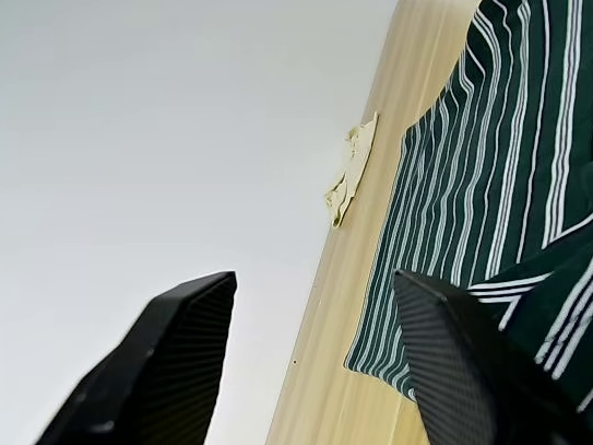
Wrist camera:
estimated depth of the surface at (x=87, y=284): 629 mm
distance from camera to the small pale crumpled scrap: 706 mm
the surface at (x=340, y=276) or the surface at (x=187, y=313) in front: The surface at (x=187, y=313)
